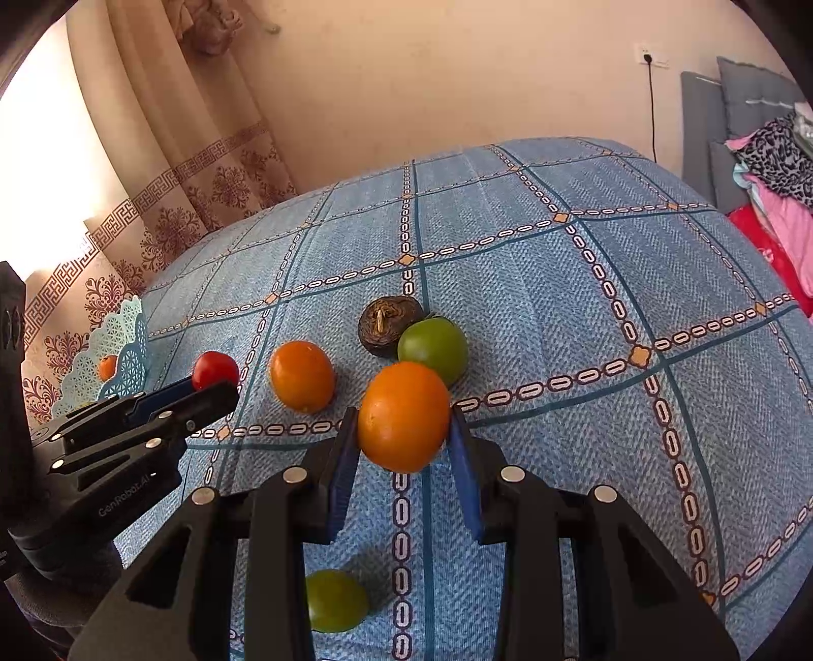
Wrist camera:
Q1. If a caption for this image read 'the round orange fruit at (405, 404) is on the left, the red tomato at (213, 368) is on the right', would the caption contain an error?
A1. yes

Q2. Sliding the red tomato at (213, 368) straight sideways out of the frame, which way is the longer trip, left or right?
A2. right

Q3. Reading the photo right to left like a line of Arabic text, do you come to the blue checked cloth at (642, 354) before or after the photo's centre?
A3. before

